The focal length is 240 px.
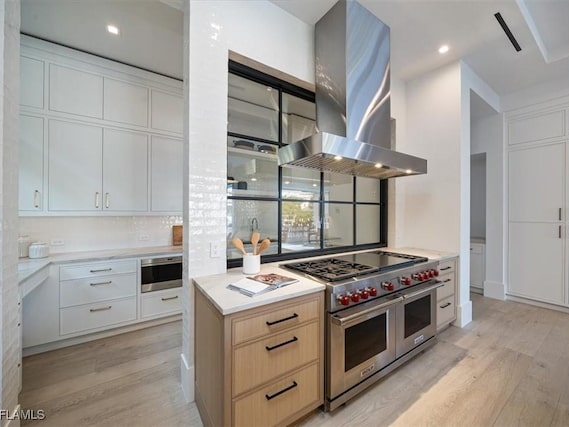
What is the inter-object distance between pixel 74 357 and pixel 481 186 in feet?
20.5

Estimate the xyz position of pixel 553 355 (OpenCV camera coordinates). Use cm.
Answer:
(244, 129, 208)

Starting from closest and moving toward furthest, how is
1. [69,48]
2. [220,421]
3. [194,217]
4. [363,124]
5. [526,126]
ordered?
[220,421]
[194,217]
[363,124]
[69,48]
[526,126]

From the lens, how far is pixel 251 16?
194cm

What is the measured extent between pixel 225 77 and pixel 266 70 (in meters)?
0.47

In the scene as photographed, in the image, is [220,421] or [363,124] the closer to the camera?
[220,421]

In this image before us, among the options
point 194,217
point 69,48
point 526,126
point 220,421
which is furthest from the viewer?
point 526,126

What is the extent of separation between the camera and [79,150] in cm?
273

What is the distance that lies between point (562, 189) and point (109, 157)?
18.3ft

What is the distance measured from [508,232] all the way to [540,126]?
4.91 ft

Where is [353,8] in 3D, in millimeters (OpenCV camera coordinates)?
(570, -1675, 1957)

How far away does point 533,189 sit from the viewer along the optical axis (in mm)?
3182

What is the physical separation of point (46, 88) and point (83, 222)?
141 cm

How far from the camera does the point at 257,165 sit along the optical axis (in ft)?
7.56

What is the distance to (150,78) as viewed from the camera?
122 inches

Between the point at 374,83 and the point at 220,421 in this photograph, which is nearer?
the point at 220,421

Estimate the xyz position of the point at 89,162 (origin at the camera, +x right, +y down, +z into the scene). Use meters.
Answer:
(-2.13, -0.56, 2.78)

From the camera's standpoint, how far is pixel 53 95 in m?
2.61

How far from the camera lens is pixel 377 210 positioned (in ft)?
10.6

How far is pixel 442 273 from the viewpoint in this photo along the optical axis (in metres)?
2.49

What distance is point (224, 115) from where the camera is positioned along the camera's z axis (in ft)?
5.94

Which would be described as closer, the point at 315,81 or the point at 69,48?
the point at 315,81

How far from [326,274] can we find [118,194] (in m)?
2.63
